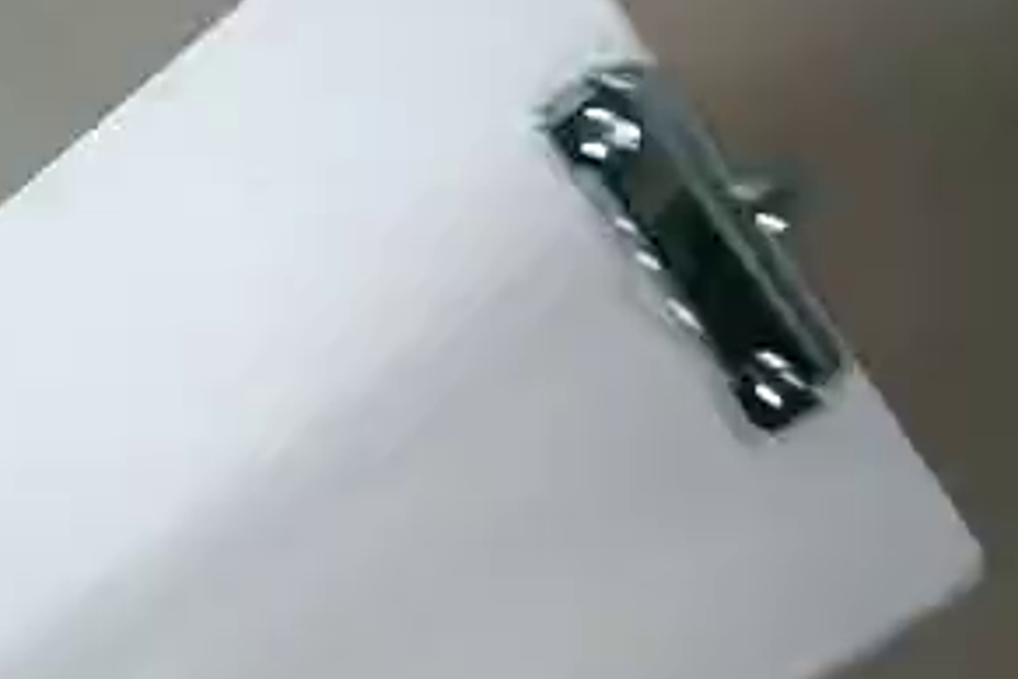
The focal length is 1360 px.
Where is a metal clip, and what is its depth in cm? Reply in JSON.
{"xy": [708, 229], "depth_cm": 33.0}
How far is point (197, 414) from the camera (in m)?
0.350
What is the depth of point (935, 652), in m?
0.360
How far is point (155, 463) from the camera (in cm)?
35.5
